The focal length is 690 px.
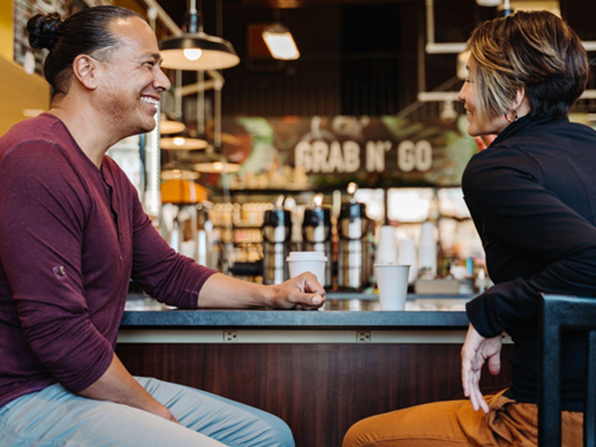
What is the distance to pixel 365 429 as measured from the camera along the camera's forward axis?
150cm

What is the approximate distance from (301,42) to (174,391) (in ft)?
36.0

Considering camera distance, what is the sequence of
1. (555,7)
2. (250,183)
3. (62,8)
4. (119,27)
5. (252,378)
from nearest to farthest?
(119,27) → (252,378) → (62,8) → (555,7) → (250,183)

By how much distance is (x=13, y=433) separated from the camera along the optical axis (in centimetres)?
140

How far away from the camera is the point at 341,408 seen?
2.04 m

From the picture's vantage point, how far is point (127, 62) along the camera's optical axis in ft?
5.69

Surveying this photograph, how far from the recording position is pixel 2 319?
4.79 feet

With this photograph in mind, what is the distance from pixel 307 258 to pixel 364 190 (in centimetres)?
710

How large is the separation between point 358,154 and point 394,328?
7209mm

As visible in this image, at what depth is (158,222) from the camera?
4.87 metres

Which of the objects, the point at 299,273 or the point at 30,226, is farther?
the point at 299,273

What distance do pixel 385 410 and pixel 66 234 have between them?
43.0 inches

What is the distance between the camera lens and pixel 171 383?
183 centimetres

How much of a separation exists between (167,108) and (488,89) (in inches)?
188

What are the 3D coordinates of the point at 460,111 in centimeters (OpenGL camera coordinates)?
(233, 161, -987)

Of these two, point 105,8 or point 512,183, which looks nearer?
point 512,183

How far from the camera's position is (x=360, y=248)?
3.16 metres

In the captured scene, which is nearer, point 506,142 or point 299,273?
point 506,142

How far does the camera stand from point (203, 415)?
1.75m

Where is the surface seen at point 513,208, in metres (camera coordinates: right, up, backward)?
(0.39, 0.03, -1.25)

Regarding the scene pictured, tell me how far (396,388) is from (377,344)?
0.47 ft

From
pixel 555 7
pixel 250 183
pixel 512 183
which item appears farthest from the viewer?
pixel 250 183

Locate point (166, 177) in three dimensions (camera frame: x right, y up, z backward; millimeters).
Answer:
(-1058, 374, -5561)
